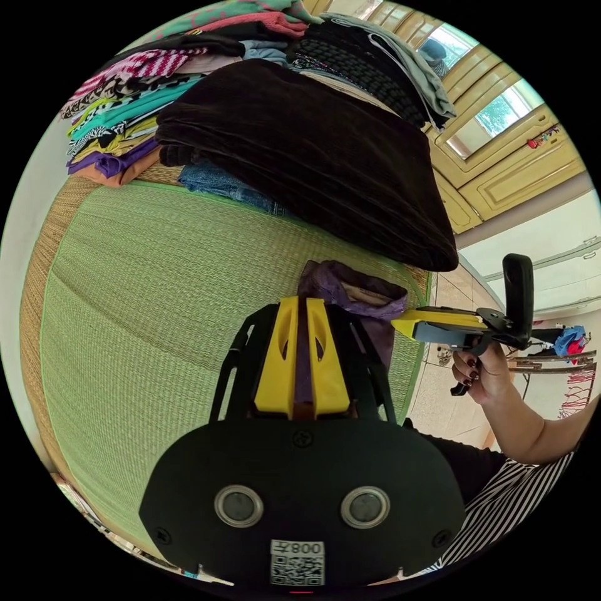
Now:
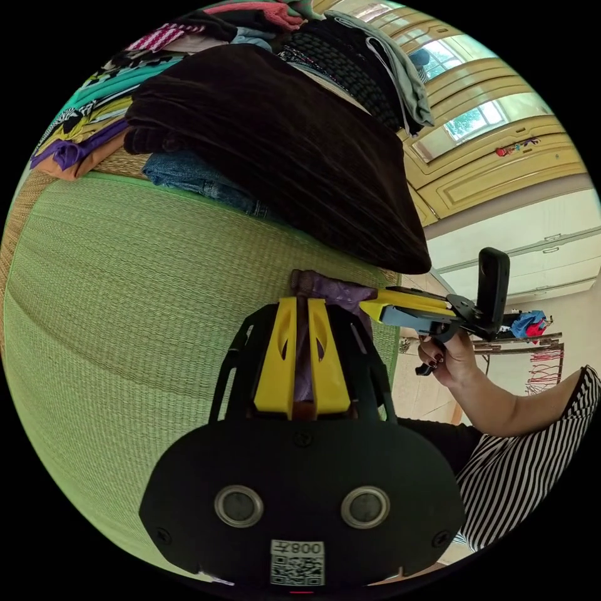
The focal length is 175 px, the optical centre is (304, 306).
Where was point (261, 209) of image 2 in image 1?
[279, 208]
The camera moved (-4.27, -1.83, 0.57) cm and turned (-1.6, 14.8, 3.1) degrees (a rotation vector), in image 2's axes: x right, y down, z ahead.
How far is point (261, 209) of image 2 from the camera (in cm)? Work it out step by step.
Same point in image 1: (279, 208)
Lens distortion: too large to triangulate
Depth by eye ≈ 21.0 cm
